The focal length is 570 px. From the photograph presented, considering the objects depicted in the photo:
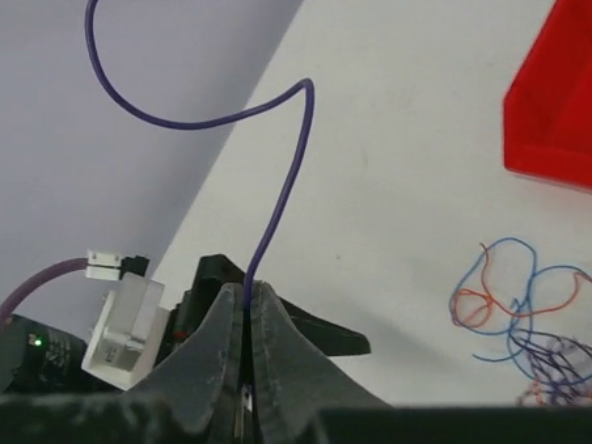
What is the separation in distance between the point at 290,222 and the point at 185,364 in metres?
0.604

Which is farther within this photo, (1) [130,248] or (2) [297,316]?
(1) [130,248]

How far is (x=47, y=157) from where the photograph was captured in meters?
0.714

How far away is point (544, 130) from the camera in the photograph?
51.7cm

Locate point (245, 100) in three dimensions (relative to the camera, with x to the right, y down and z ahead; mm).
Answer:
(-80, -190, 880)

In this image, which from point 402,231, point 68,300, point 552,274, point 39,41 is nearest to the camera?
point 552,274

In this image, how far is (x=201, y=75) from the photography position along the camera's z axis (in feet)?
2.692

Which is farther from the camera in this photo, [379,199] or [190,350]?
[379,199]

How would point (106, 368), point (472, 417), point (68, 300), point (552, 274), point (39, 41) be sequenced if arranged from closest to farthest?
point (472, 417)
point (106, 368)
point (552, 274)
point (39, 41)
point (68, 300)

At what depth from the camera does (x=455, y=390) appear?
49.7 cm

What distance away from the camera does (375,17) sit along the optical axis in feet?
2.412

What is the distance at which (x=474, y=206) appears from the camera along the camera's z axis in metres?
0.552

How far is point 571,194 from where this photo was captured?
501mm

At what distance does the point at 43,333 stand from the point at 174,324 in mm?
82

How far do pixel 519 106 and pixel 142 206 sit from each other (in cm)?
53.8

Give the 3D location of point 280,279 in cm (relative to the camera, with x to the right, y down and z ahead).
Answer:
(-1.9, 6.8, 66.7)

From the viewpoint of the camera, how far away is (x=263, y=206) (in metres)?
0.731

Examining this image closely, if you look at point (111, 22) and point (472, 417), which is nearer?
point (472, 417)

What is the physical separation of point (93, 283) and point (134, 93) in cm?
28.3

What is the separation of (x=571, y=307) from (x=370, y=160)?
0.267 metres

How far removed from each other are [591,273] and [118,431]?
0.502 metres

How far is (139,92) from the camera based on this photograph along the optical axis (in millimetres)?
768

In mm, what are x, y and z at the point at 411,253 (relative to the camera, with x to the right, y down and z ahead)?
(114, 31, 573)
